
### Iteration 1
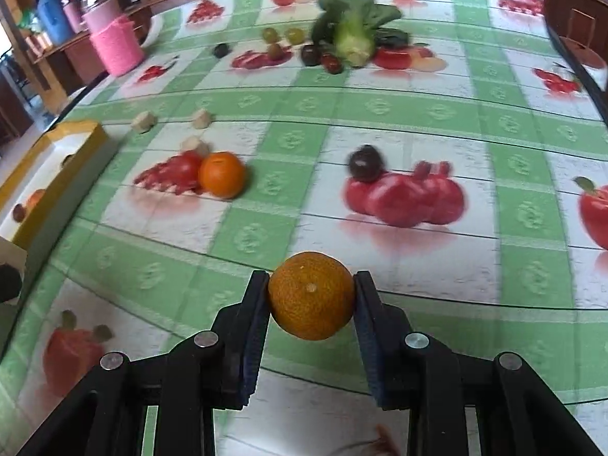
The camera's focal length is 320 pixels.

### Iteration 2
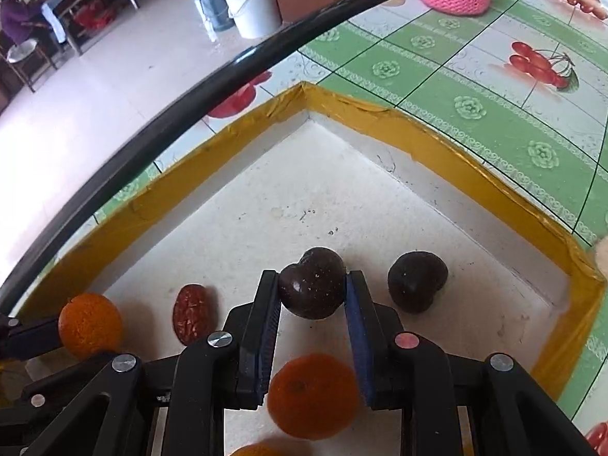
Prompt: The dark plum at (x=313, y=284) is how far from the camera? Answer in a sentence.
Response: It's about 11.3 cm away.


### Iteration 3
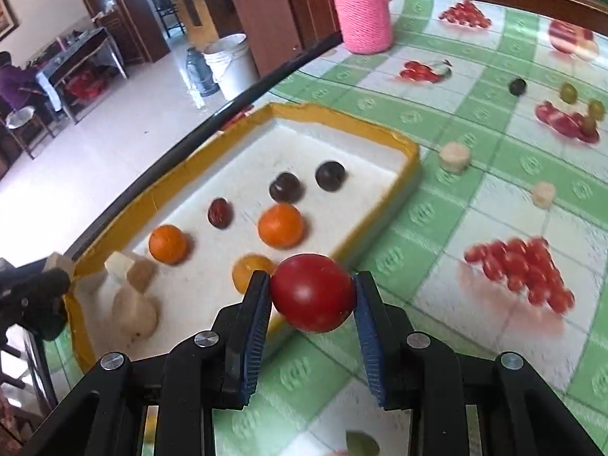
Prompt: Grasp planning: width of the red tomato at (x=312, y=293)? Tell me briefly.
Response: The red tomato at (x=312, y=293): about 3.2 cm.

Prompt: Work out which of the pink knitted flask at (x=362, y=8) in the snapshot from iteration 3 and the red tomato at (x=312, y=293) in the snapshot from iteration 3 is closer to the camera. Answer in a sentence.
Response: The red tomato is closest.

